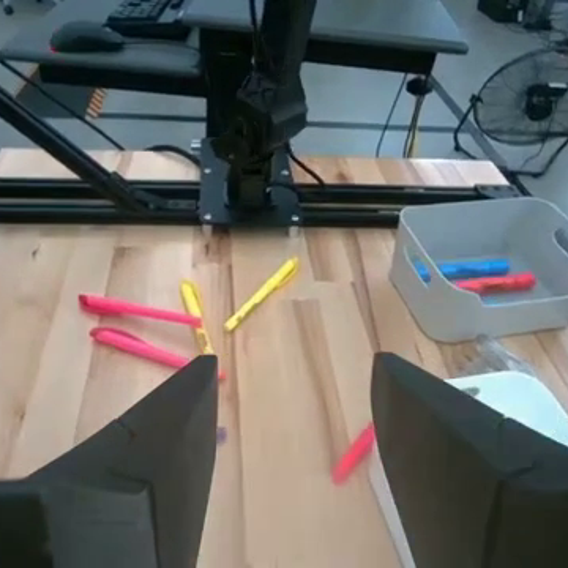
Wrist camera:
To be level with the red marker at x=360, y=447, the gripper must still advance 26 centimeters.
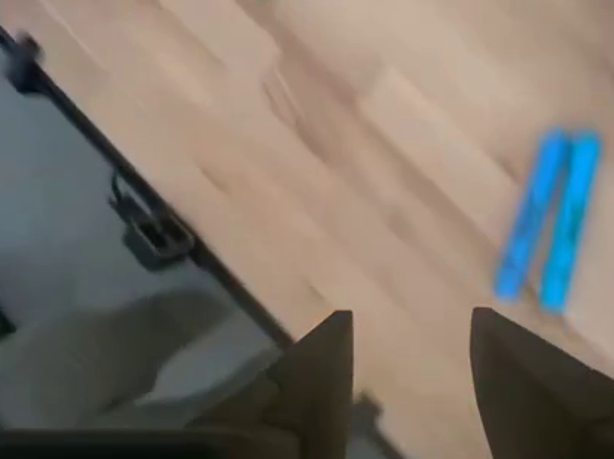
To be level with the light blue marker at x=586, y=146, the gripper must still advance 21 centimeters.
